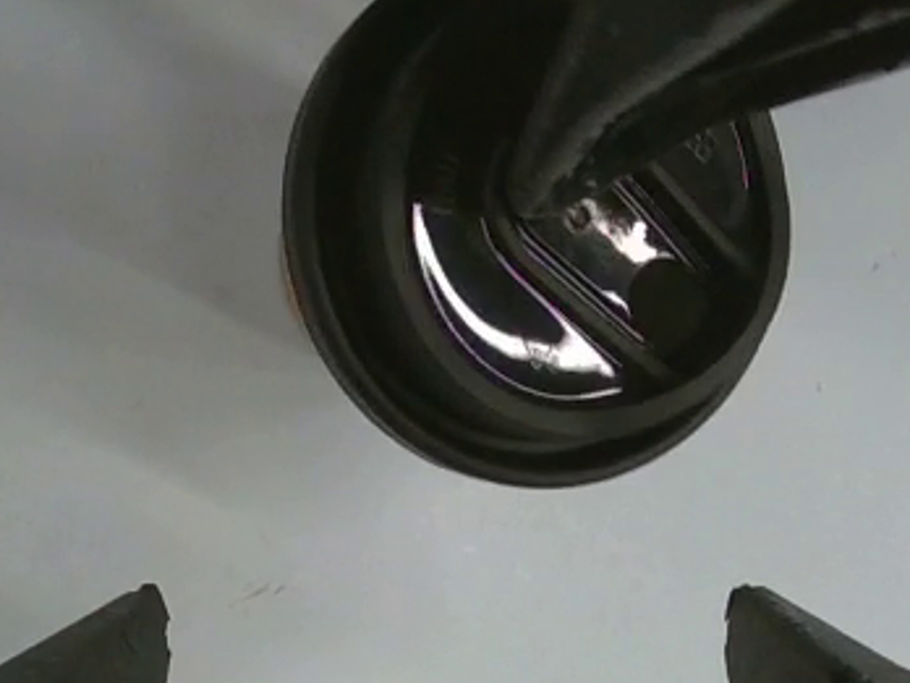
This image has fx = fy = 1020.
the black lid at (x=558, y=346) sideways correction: 1.8 cm to the right.
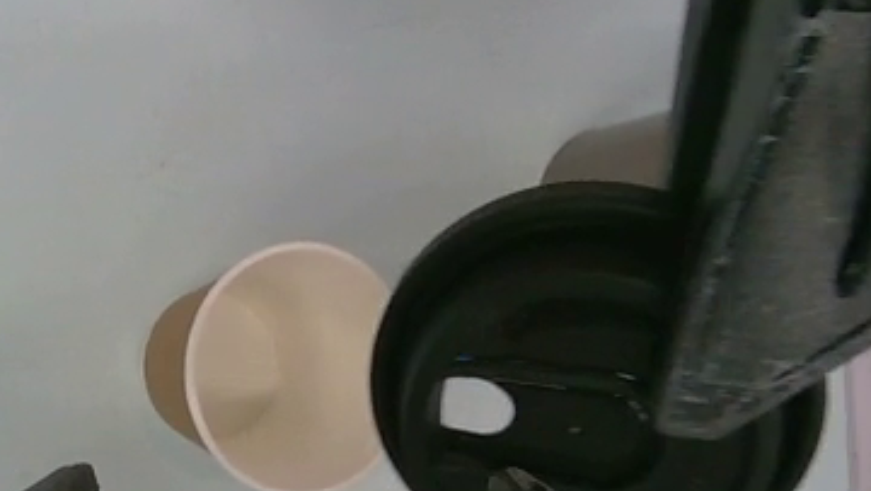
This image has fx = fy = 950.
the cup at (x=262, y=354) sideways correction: 1.4 cm to the left.
